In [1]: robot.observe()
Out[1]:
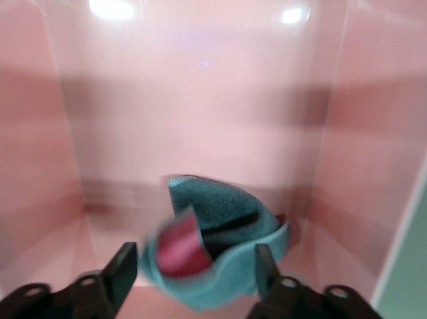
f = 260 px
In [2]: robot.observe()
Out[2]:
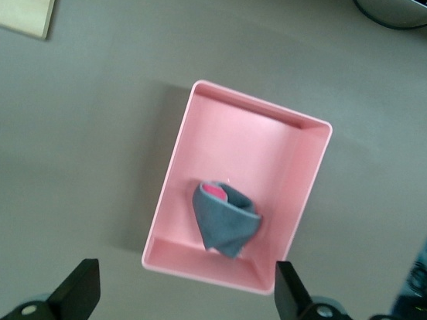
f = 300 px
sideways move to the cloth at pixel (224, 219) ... 4 cm to the right
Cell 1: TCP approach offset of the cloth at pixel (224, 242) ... 4 cm
